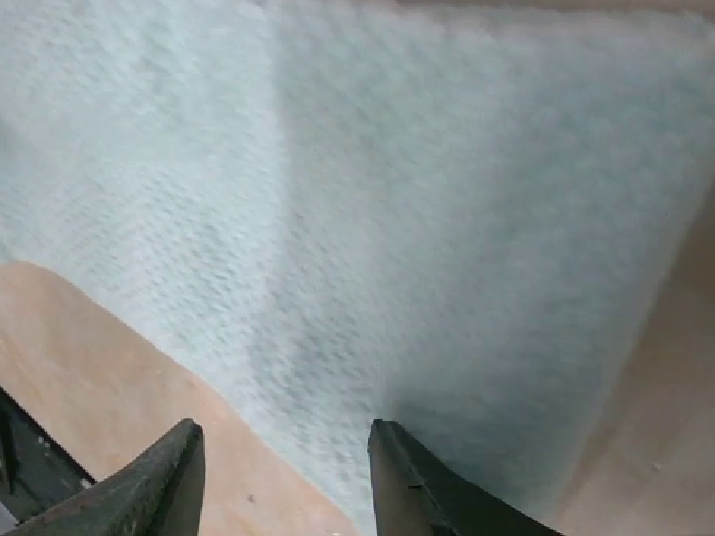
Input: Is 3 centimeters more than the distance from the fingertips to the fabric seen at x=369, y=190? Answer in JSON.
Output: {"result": false}
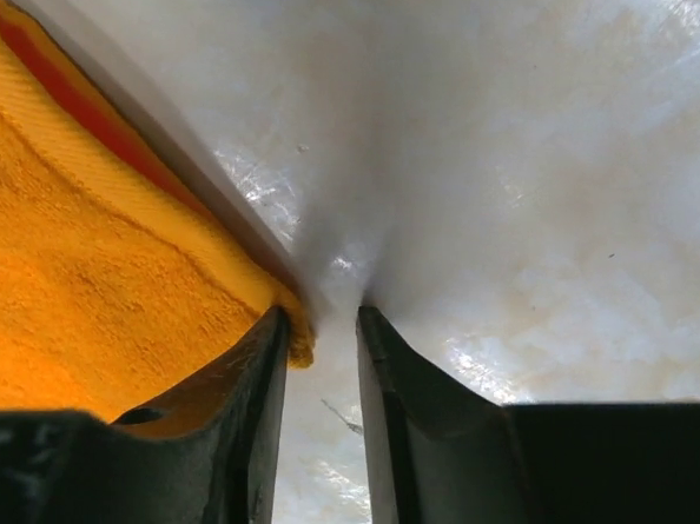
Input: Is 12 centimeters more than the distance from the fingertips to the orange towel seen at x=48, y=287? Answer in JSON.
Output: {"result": true}
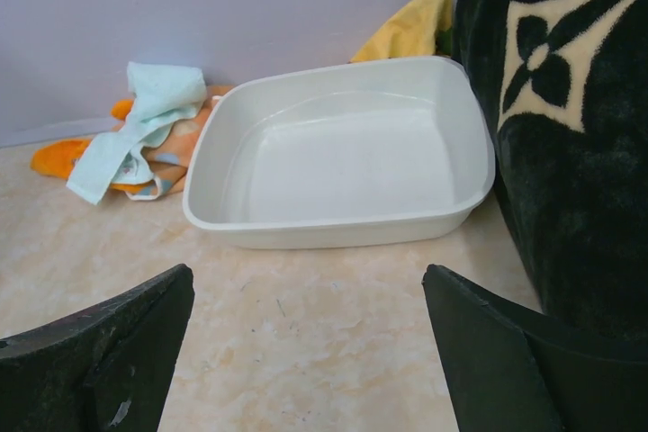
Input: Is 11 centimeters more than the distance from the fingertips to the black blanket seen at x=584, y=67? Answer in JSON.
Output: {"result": false}
